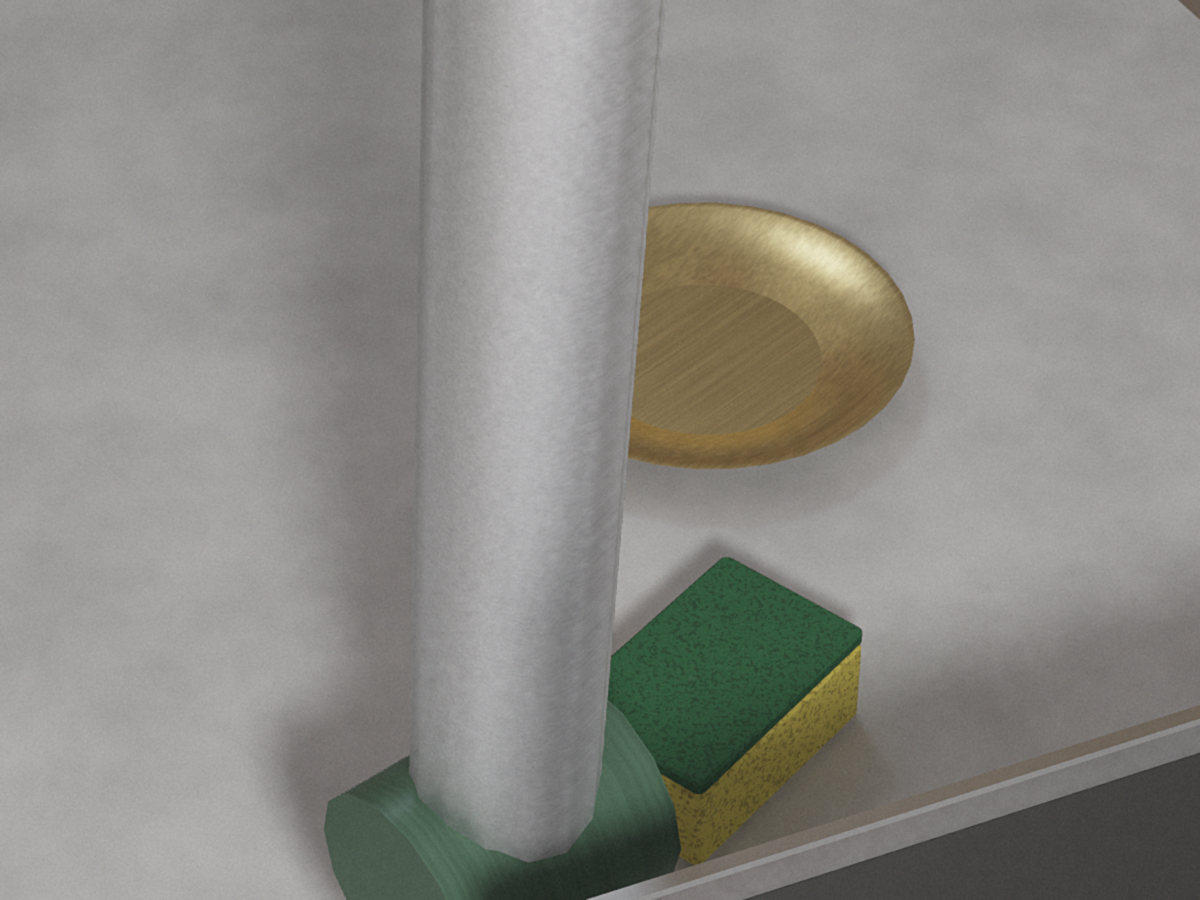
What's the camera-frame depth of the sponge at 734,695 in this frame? 3.5ft
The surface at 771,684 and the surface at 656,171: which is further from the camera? The surface at 656,171
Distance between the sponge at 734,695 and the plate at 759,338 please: 0.7ft
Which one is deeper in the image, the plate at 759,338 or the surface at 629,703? The plate at 759,338
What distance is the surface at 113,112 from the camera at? 4.5ft
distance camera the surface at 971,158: 4.5ft
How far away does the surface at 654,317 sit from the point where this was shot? 4.2ft
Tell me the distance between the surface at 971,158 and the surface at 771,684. 1.2ft
